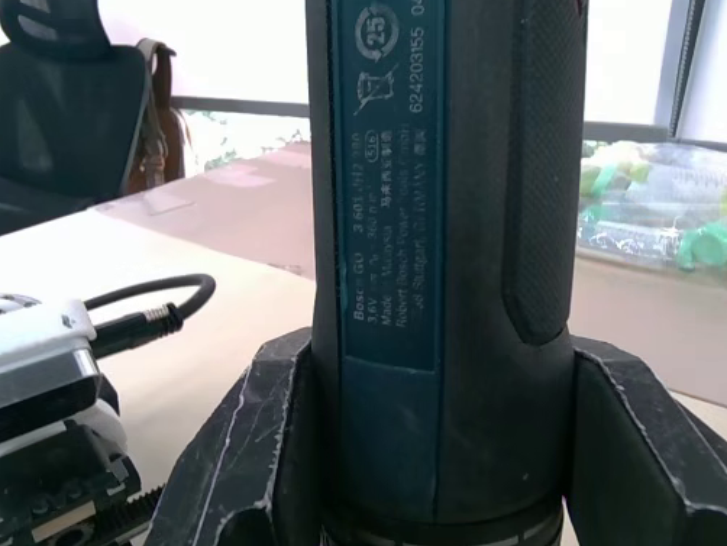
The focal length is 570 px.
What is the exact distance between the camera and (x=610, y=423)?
6.8 centimetres

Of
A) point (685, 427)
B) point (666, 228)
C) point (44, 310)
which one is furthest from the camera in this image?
point (666, 228)

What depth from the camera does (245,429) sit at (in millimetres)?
65

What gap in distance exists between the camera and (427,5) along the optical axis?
6.1 centimetres

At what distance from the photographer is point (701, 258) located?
16.84 inches

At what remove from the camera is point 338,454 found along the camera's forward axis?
0.254 feet

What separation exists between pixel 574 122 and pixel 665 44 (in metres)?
0.88

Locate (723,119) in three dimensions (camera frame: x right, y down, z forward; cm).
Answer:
(50.4, -21.5, 76.3)

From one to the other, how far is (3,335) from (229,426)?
0.14 meters

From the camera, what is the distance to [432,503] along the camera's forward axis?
7.3cm

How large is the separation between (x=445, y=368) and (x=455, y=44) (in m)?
0.04

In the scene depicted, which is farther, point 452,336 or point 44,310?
point 44,310

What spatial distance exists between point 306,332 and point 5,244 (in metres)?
0.67

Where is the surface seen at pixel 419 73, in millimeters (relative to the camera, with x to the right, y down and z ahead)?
(6, -22, 62)

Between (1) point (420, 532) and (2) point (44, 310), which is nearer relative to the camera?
(1) point (420, 532)

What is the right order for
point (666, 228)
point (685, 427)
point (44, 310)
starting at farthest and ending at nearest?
point (666, 228), point (44, 310), point (685, 427)

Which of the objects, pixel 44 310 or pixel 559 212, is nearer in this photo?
pixel 559 212

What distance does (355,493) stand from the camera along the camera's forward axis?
77mm

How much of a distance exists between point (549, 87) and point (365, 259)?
0.03 metres

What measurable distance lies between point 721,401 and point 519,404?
306 millimetres

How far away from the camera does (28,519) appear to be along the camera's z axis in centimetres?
17.5

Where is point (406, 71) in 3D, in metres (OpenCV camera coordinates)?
(0.005, -0.022, 0.063)

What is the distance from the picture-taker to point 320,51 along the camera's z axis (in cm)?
6.7
